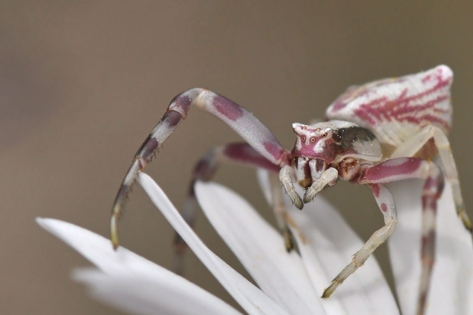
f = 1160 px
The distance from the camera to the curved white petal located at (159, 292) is five centimetres.
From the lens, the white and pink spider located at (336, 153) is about six centimetres away.
